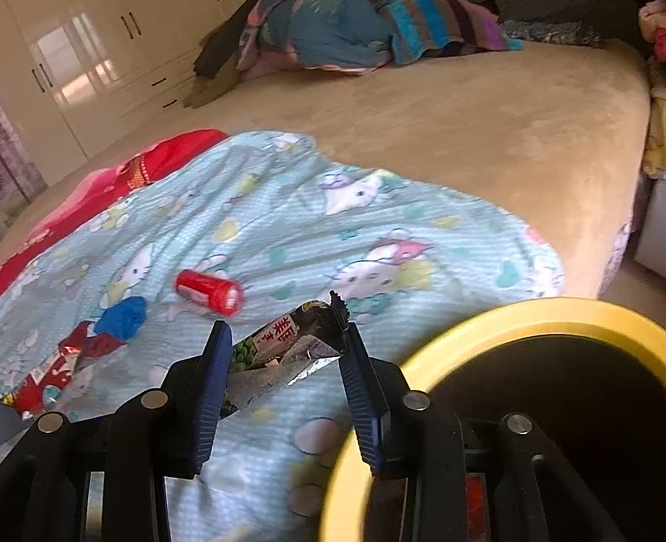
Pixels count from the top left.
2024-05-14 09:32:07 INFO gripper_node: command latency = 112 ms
**Question:** Any idea how far the point at (259, 539) is from the bed at (461, 126)? Report lengths in mm.
**Answer:** Roughly 599 mm.

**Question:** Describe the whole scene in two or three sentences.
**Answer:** A black two-fingered gripper holds a crumpled, shiny wrapper above a light blue cloth with cartoon animals on it, spread over a large tan surface like a bed. A red can and some other colorful packaging lie on the cloth, and a dark round container with a yellow rim is at the lower right. Bundled fabrics and glossy pale cabinets are in the background.

**Question:** need distance the point at (214, 247) to the point at (58, 301)
Report lengths in mm.
**Answer:** Straight line: 273 mm.

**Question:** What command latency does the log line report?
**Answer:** 112 ms

**Question:** How far are the dark snack wrapper at (288, 349) and the point at (279, 448) from each other? Report lengths in mm.
**Answer:** Estimated: 127 mm.

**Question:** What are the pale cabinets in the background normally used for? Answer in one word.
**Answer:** Storage

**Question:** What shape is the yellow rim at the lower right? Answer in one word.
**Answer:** Round

